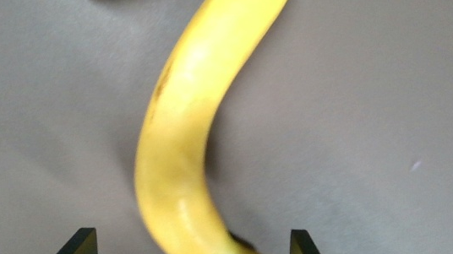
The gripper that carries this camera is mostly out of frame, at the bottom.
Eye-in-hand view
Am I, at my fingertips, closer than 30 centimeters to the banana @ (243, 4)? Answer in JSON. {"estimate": true}
